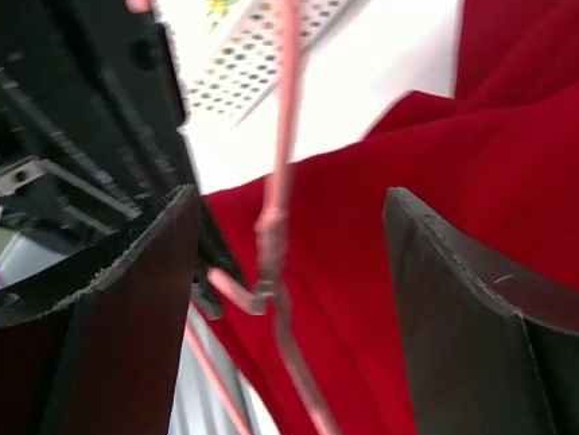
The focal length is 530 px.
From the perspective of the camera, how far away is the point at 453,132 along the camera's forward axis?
0.221 meters

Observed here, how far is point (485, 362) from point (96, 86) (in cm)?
14.4

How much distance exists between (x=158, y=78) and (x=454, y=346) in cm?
12.5

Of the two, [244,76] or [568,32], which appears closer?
[568,32]

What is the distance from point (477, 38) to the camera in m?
0.284

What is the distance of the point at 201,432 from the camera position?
355 millimetres

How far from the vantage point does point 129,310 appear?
0.095 meters

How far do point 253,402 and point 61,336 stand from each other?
0.939ft

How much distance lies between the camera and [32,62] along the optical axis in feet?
0.521

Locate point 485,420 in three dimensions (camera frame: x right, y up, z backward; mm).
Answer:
(30, -32, -83)

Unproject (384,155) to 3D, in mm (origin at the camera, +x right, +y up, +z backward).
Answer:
(41, 27, -229)

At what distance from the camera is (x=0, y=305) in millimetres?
74

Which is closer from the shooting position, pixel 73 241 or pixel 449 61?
pixel 449 61

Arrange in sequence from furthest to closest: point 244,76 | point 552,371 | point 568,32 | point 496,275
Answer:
point 244,76 > point 568,32 > point 496,275 > point 552,371

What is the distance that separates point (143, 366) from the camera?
10.5cm

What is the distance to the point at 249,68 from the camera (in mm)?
405

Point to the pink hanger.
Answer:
(282,119)

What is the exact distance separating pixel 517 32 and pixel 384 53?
10.6 cm
